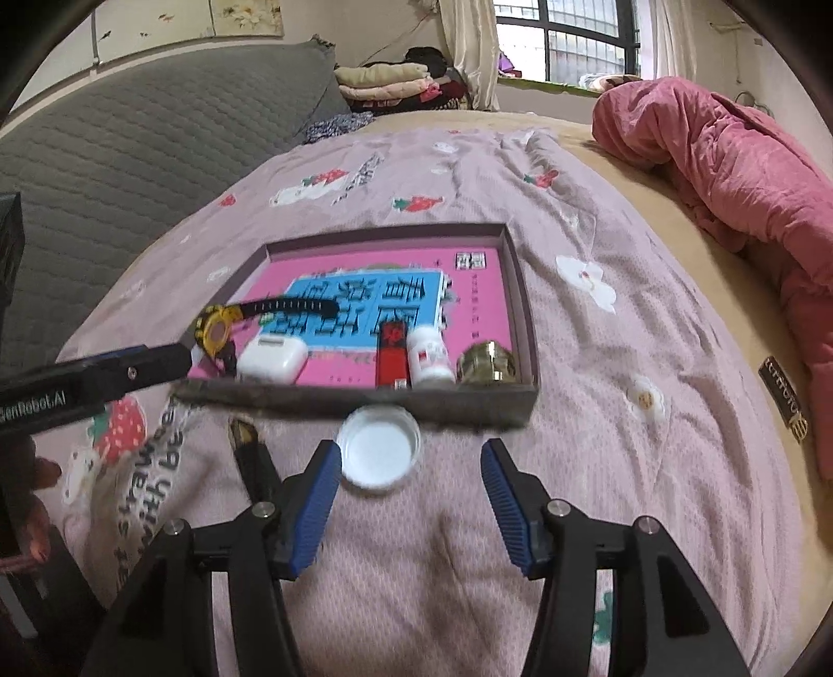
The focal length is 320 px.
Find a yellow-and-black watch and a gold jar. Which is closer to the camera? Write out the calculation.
Yellow-and-black watch: at (219, 326), depth ~ 26.0 cm
Gold jar: at (487, 362), depth ~ 17.9 cm
Compare the depths: 17.9 < 26.0
Closer: gold jar
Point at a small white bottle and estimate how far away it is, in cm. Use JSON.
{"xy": [430, 357], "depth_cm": 19.6}
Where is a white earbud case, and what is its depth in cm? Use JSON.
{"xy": [274, 360], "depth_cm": 22.3}
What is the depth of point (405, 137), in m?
0.69
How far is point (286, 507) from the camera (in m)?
0.08
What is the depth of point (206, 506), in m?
0.18
